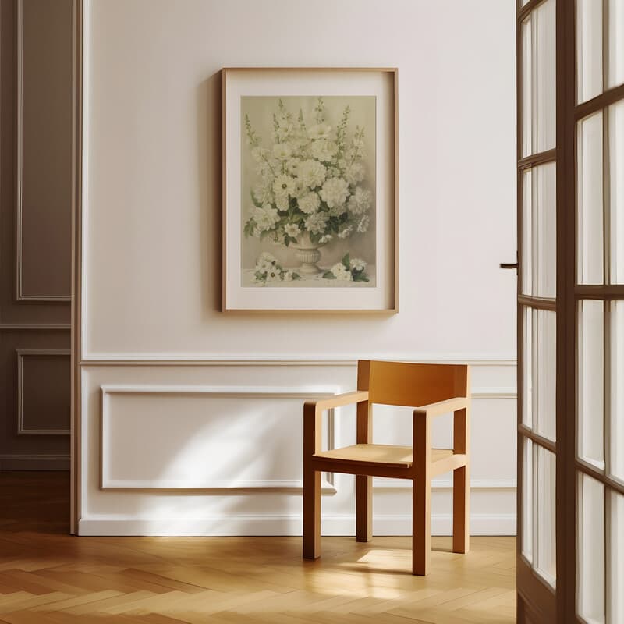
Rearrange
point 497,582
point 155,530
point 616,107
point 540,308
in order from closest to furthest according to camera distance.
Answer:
1. point 616,107
2. point 540,308
3. point 497,582
4. point 155,530

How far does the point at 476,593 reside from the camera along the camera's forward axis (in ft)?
9.39

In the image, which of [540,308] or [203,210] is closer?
[540,308]

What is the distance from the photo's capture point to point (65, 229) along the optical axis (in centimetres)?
516

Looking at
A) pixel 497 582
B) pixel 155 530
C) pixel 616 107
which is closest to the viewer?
pixel 616 107

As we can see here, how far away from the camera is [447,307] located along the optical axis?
3.65 meters

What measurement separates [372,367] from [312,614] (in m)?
1.14

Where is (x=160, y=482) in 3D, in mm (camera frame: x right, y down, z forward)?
(-634, 712, 3619)

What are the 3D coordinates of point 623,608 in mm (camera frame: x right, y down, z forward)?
(611, 580, 1697)

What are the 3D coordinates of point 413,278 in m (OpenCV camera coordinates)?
(0.43, -0.14, 3.65)

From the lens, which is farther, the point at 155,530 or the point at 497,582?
the point at 155,530

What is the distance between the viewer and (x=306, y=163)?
11.9 feet

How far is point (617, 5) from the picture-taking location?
1.71 meters

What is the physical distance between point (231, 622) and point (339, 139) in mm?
1992

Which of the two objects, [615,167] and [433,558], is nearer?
[615,167]

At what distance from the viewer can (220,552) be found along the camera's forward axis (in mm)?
3352

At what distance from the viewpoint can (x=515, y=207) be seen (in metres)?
3.64

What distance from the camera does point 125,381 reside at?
363 centimetres

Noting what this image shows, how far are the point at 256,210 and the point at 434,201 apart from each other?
0.75 meters

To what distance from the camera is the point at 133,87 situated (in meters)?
3.62

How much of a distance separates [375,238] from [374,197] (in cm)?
17

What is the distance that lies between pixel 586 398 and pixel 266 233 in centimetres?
200

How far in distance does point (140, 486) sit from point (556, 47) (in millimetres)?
2444
